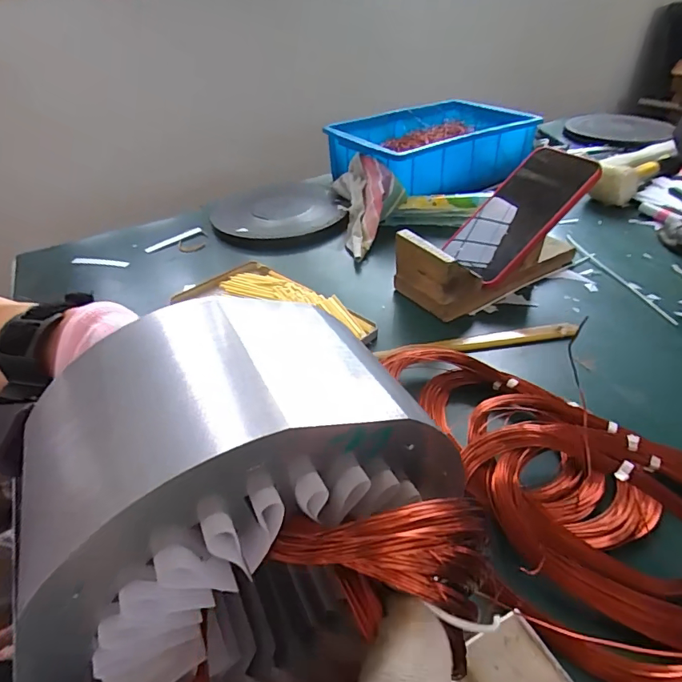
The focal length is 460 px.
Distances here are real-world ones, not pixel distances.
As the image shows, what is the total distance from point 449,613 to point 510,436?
184mm

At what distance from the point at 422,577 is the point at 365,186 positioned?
1.882 feet

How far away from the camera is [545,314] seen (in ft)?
1.512

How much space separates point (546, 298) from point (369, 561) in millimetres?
424

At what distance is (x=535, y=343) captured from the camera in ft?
1.407

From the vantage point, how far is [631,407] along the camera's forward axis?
0.361 m

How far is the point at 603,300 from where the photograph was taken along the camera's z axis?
0.474m

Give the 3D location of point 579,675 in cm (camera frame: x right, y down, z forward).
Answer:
(11.7, 16.3, 22.6)

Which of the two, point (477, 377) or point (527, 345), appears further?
point (527, 345)

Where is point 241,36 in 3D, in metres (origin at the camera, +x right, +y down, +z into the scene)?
(-0.256, -0.783, 1.192)

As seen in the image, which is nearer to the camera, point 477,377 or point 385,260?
point 477,377

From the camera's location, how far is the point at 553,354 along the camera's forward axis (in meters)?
0.428

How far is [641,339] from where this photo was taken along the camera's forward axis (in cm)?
41.7

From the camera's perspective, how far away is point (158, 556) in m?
0.122

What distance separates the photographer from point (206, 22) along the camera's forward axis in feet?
3.710

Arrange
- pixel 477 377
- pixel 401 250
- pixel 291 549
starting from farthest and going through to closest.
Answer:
pixel 401 250 → pixel 477 377 → pixel 291 549

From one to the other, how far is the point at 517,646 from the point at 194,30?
1393mm

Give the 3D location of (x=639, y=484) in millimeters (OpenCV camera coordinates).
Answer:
(179, 86, 278)

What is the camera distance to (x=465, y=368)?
37.7 centimetres

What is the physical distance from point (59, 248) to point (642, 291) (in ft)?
2.359

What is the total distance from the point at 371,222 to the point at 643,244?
331 mm

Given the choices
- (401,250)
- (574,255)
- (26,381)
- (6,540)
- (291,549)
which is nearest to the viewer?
(291,549)

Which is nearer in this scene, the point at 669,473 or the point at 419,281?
the point at 669,473
